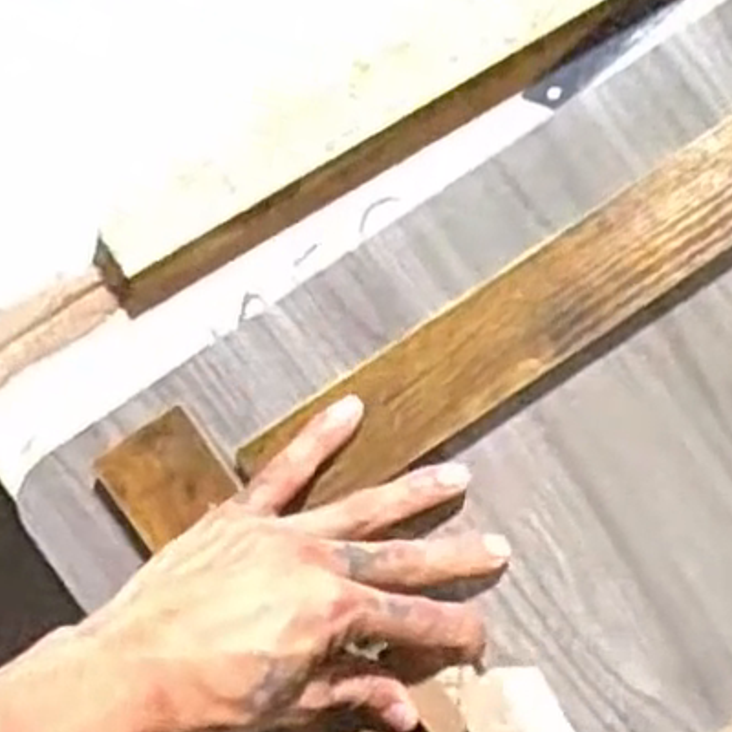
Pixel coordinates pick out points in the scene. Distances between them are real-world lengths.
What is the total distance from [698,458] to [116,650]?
255mm

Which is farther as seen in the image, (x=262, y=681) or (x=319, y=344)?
(x=319, y=344)

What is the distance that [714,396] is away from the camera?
20.39 inches

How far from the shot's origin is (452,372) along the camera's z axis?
1.674 feet

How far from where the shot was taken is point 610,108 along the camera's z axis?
1.714ft

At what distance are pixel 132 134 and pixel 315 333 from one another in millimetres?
115

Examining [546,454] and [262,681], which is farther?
[546,454]

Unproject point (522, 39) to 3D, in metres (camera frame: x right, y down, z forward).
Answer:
(0.067, -0.136, 0.523)

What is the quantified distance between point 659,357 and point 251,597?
204mm

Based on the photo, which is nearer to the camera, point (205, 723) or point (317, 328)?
point (205, 723)

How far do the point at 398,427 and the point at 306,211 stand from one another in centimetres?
10.8

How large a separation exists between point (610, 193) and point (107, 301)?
0.223 metres

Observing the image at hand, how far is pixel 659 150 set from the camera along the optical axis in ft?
1.689

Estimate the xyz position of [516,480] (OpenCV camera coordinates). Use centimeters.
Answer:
(6.5, 4.9, 51.5)

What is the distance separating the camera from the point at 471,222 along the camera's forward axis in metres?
0.526

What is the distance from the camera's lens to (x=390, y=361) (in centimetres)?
50.9

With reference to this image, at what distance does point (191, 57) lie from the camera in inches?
21.40

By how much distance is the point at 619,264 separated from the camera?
0.507 meters

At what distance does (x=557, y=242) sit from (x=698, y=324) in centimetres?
7.2

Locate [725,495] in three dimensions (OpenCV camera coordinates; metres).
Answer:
(0.157, 0.056, 0.517)

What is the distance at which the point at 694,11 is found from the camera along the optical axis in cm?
53.4
